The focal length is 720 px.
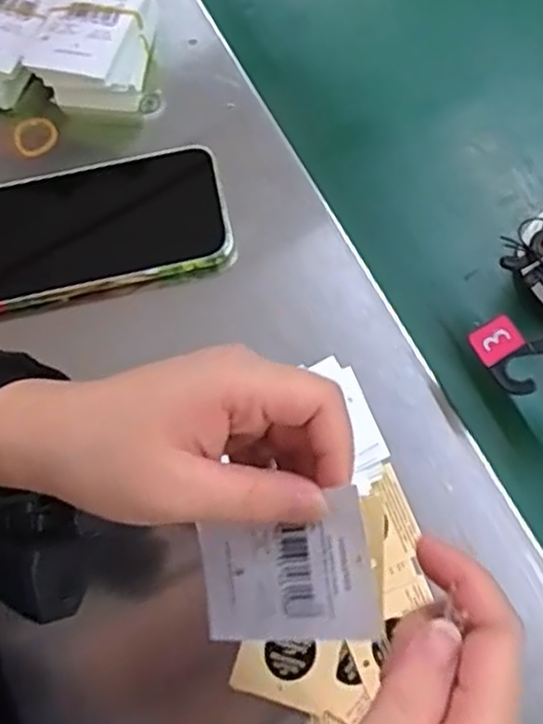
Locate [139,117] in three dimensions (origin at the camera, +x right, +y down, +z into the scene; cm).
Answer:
(-8.1, -15.4, 44.4)

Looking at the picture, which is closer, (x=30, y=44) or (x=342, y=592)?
(x=342, y=592)

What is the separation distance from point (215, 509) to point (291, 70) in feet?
1.03

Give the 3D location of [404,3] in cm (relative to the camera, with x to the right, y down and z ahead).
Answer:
(9.4, -25.8, 47.7)

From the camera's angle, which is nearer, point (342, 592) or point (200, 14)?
point (342, 592)

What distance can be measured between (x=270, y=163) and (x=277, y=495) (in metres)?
0.24

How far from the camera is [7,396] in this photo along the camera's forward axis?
283mm

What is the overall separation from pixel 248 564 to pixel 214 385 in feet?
0.25

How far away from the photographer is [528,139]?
17.12 inches

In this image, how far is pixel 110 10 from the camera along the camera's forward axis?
1.348 feet

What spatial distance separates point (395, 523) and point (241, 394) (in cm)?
14.8

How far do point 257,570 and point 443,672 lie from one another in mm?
82

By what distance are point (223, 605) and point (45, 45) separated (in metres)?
0.32

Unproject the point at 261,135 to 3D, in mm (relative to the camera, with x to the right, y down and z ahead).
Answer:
(-6, -141, 433)

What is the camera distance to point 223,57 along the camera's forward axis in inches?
17.36

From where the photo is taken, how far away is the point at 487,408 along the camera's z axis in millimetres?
420

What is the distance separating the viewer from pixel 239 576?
289 mm

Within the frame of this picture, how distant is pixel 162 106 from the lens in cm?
44.3

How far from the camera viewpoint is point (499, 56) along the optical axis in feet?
1.50

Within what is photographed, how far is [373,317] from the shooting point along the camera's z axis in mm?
393
